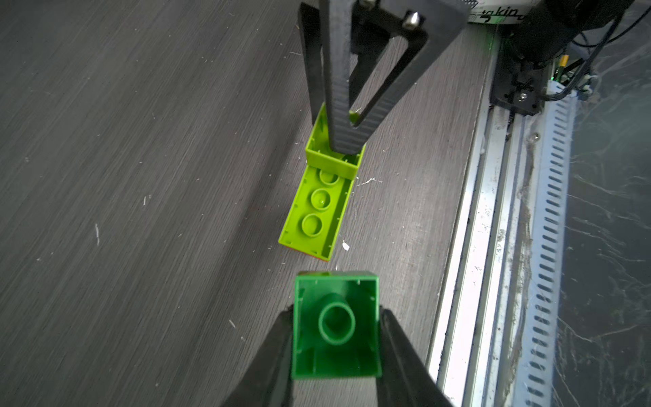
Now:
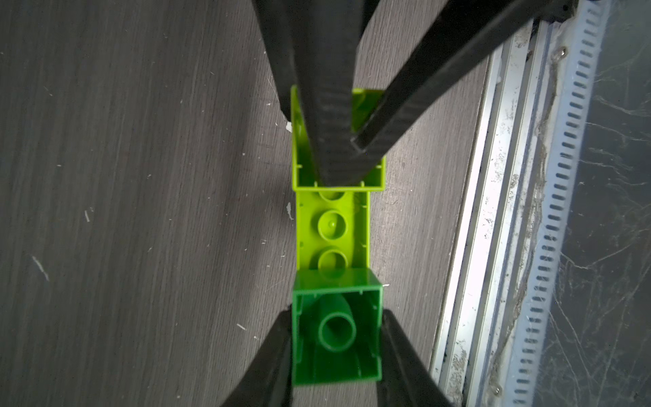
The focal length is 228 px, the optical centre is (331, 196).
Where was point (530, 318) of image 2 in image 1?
[529, 388]
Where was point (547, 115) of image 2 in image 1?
[527, 183]
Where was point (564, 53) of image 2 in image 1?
[537, 137]
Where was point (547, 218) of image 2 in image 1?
[537, 276]
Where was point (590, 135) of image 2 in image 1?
[573, 206]
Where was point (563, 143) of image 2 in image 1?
[546, 209]
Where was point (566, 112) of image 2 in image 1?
[546, 183]
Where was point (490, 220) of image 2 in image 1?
[479, 268]
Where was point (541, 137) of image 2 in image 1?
[524, 200]
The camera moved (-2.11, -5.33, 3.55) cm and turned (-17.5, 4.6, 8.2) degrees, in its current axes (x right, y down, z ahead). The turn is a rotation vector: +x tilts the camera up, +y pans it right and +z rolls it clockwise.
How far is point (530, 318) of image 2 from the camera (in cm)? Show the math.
Match in image 1: (529, 388)
Lens distortion: small, but non-square pixels can throw off triangulation
Estimated depth ≈ 25.2 cm
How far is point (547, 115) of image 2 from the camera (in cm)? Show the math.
Match in image 1: (527, 183)
Lens distortion: small
Corrected for the turn = (527, 183) rotated by (17.5, -4.6, -8.2) degrees = (503, 85)
Disparity in x = 503 − 547 = -44 px
Pixels from centre = 503 − 331 = 172 px
Depth = (focal length × move right − pixels from centre × move ahead) / disparity = (228 × (-2.11) − 172 × 3.55) / (-44) = (-481.08 − 610.6) / (-44) = -1091.68 / (-44) = 24.8 cm
